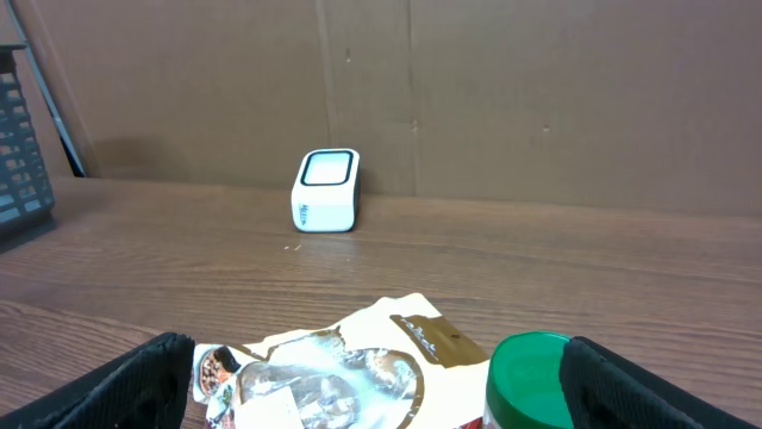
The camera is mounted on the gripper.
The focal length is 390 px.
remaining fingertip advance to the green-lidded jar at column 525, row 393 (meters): 0.071
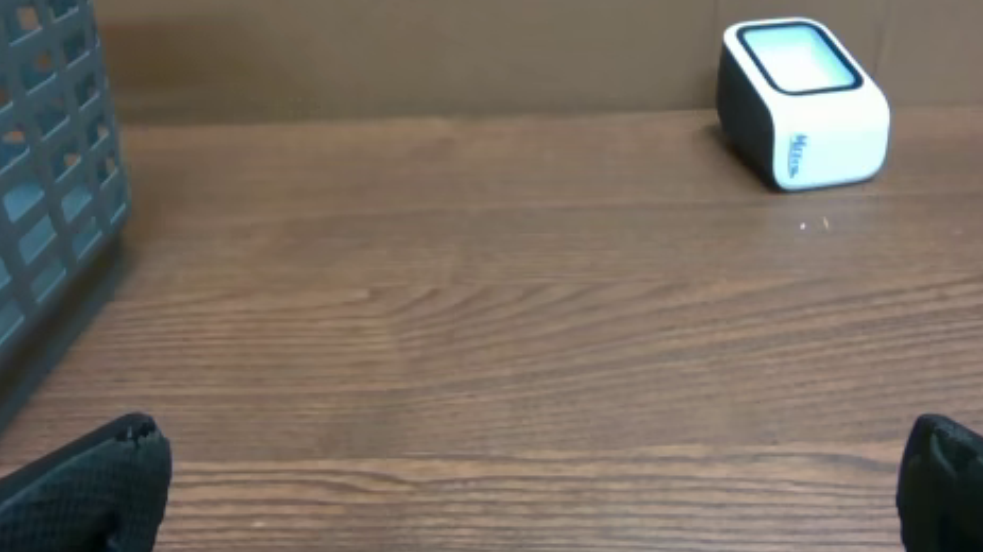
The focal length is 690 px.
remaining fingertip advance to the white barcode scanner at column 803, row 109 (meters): 0.386
